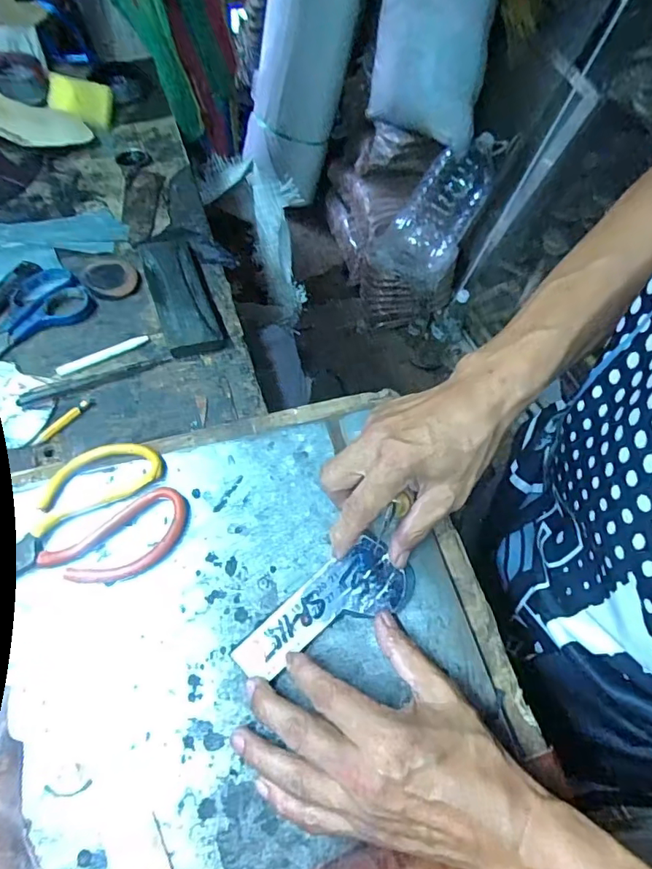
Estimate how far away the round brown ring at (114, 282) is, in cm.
52.9
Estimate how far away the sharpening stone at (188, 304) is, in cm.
52.2
